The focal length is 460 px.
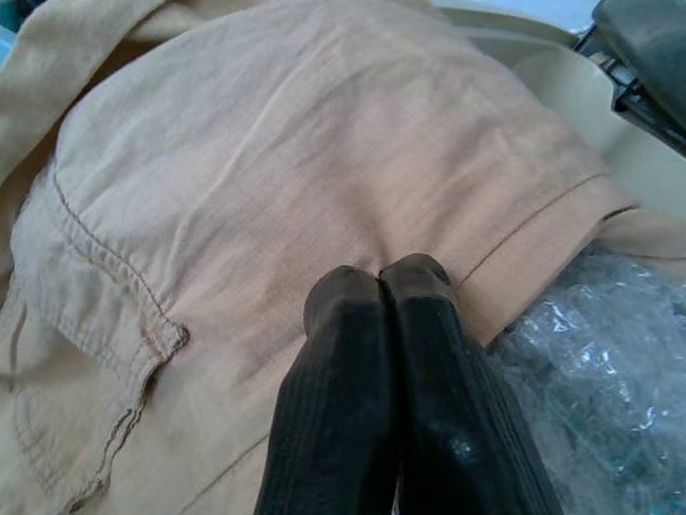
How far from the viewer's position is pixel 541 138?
0.351ft

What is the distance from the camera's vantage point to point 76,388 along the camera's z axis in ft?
0.50

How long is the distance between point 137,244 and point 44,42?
0.07 m

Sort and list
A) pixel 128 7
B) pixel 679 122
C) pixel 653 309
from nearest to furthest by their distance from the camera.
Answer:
pixel 653 309
pixel 128 7
pixel 679 122

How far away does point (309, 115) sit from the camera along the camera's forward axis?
0.11 m

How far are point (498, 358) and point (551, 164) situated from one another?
0.147 feet

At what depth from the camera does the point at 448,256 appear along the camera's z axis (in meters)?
0.10

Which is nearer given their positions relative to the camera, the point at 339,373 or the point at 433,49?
the point at 339,373

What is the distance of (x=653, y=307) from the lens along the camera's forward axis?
0.318 feet

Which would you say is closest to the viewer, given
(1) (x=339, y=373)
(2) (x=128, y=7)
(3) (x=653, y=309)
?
(1) (x=339, y=373)

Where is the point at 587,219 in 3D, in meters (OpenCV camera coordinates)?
(0.050, -0.008, 0.095)

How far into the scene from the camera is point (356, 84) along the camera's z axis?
116mm

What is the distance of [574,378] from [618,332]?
1.4 centimetres

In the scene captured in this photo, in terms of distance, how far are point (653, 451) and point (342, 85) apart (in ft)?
0.33

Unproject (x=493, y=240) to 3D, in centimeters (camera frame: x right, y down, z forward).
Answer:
(3.3, -0.4, 10.2)

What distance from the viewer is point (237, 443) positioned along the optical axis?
103mm

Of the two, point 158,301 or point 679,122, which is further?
point 679,122

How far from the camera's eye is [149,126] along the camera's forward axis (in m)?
0.13

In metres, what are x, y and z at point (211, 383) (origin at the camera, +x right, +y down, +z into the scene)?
(-0.032, 0.030, 0.112)

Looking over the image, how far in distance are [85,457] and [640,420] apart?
0.15m

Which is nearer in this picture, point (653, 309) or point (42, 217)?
point (653, 309)

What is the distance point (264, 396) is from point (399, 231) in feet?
0.16

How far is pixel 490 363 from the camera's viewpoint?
0.07m
